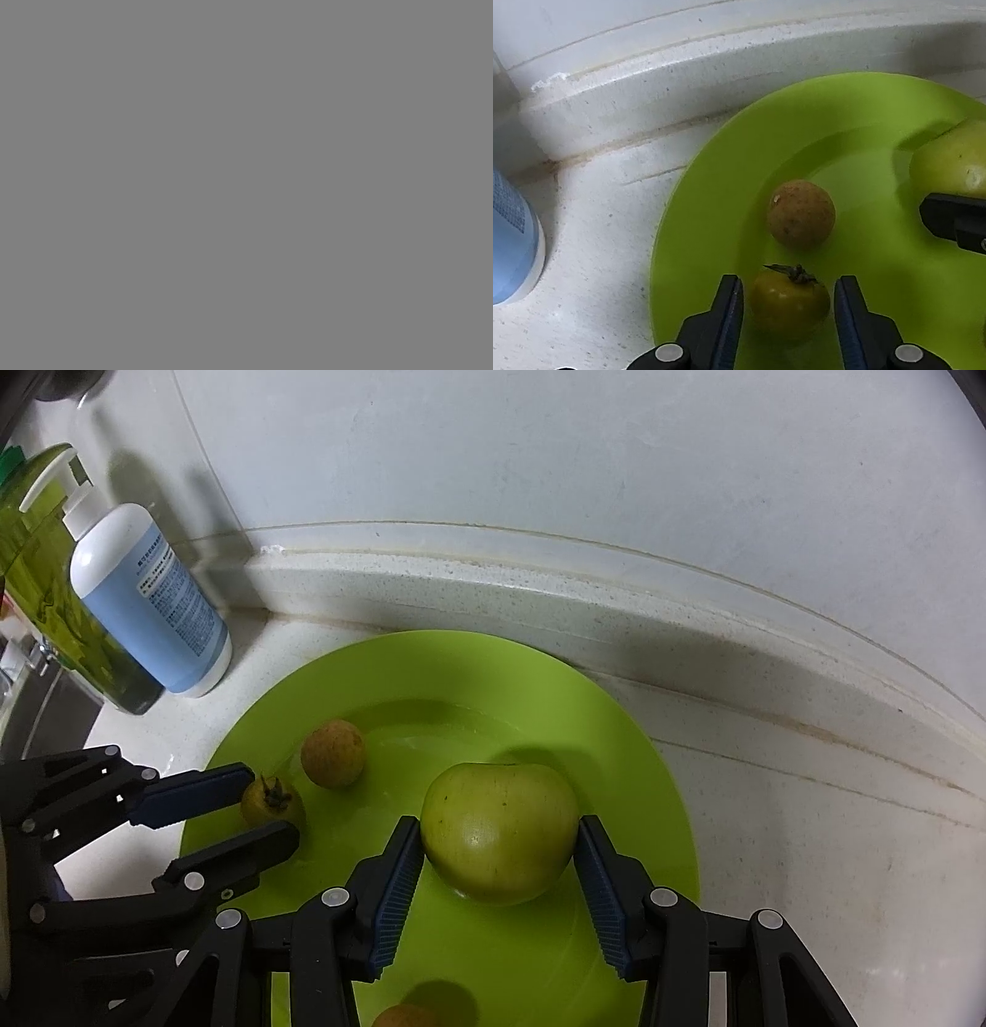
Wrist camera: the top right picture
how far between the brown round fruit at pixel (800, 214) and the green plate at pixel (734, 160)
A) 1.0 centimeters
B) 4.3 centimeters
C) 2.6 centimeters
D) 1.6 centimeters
B) 4.3 centimeters
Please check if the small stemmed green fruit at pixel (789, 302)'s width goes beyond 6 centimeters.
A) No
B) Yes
A) No
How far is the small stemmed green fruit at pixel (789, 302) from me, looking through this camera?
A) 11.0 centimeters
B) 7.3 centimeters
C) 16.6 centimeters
A) 11.0 centimeters
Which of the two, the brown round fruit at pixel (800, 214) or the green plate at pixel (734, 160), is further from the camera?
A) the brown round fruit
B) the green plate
B) the green plate
